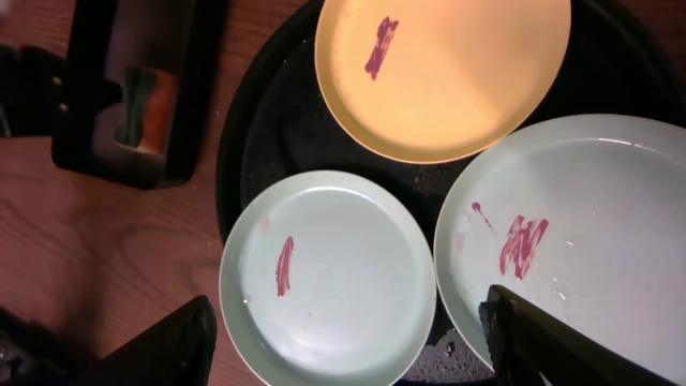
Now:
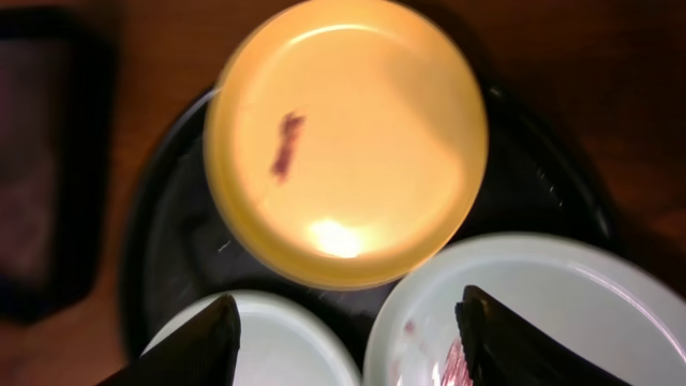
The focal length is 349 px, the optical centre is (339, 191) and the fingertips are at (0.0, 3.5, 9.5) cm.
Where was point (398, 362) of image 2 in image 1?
[463, 236]
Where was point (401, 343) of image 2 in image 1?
[466, 219]
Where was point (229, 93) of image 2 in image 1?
[335, 1]
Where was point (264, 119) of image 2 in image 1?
[363, 23]
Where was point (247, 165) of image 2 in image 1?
[342, 64]
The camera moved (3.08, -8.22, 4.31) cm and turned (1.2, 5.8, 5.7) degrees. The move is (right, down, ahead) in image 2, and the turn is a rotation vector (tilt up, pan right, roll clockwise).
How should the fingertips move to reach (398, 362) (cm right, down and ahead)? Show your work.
In image 1: (463, 236)
Lens distortion: small
Without the rotation = (463, 236) rotated by (-1.2, -5.8, -5.7) degrees = (429, 231)
Parallax in y = 231 - 362 = -131 px
Pixels from centre = 231 - 191 = 40 px
Depth = (focal length × move down - pixels from centre × move ahead) / parallax = (349 × (-8.22) - 40 × 4.31) / (-131) = (-2868.78 - 172.4) / (-131) = -3041.18 / (-131) = 23.2 cm
Right of the camera = (x - centre x) × depth / focal length = (398 - 339) × 23.2 / 349 = 3.9 cm
Down from the camera = (y - centre y) × depth / focal length = (362 - 191) × 23.2 / 349 = 11.4 cm
From the fingertips = (right, down, depth) - fingertips = (3.9, 11.4, 23.2) - (0.0, 3.5, 9.5) = (3.9, 7.9, 13.7) cm
Would the fingertips close on that exact spot? no
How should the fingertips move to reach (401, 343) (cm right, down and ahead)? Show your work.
In image 1: (466, 219)
Lens distortion: small
Without the rotation = (466, 219) rotated by (-1.2, -5.8, -5.7) degrees = (430, 215)
Parallax in y = 215 - 343 = -128 px
Pixels from centre = 215 - 191 = 24 px
Depth = (focal length × move down - pixels from centre × move ahead) / parallax = (349 × (-8.22) - 24 × 4.31) / (-128) = (-2868.78 - 103.44) / (-128) = -2972.22 / (-128) = 23.2 cm
Right of the camera = (x - centre x) × depth / focal length = (401 - 339) × 23.2 / 349 = 4.1 cm
Down from the camera = (y - centre y) × depth / focal length = (343 - 191) × 23.2 / 349 = 10.1 cm
From the fingertips = (right, down, depth) - fingertips = (4.1, 10.1, 23.2) - (0.0, 3.5, 9.5) = (4.1, 6.6, 13.7) cm
Would the fingertips close on that exact spot? no
